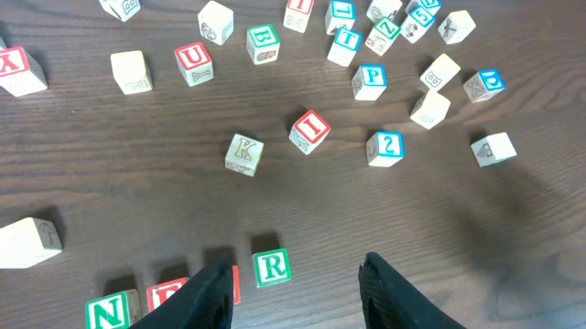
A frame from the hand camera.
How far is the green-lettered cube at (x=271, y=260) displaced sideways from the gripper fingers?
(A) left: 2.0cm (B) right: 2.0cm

A

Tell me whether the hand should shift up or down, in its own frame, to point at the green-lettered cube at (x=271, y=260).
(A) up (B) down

B

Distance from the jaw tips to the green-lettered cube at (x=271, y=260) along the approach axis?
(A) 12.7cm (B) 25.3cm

A

